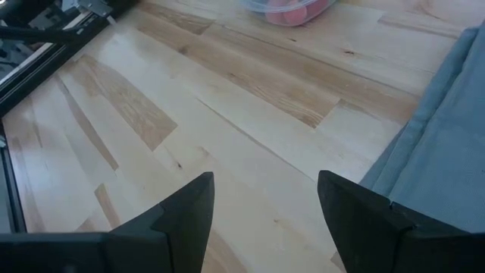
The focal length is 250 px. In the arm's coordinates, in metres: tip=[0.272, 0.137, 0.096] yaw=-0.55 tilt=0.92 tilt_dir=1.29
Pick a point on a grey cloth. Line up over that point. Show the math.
Grey cloth: pixel (439, 158)
Going straight down, the gripper lands at: (301, 227)
Offset right in the picture: about 0.110 m
Offset up in the picture: about 0.041 m
Picture right, in the arm's axes = (cos(yaw), sin(yaw)) = (cos(-0.55), sin(-0.55)) = (0.853, -0.523)
Picture up, in the arm's axes = (-sin(yaw), cos(yaw)) = (0.523, 0.853)
Move = offset right * picture right + offset up * picture up = 0.110 * (0.853, -0.523) + 0.041 * (0.523, 0.853) = (0.115, -0.023) m
Target = tip + move = (0.272, 0.137) + (0.115, -0.023) = (0.387, 0.114) m
Length of the move = sqrt(0.115^2 + (-0.023)^2) = 0.117 m
Lined up already (within 0.02 m)? 0.117 >= 0.02, so no
